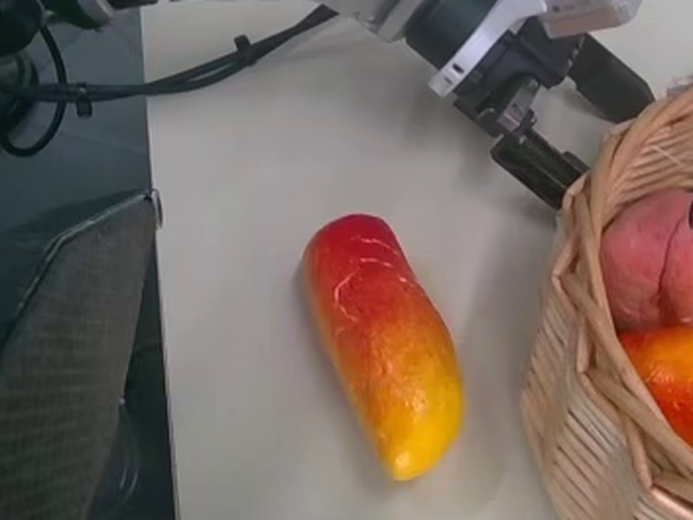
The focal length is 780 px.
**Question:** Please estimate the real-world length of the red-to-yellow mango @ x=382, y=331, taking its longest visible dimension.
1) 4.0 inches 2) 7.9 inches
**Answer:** 1)

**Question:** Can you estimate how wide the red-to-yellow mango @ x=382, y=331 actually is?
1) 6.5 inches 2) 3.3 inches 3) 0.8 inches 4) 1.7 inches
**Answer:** 4)

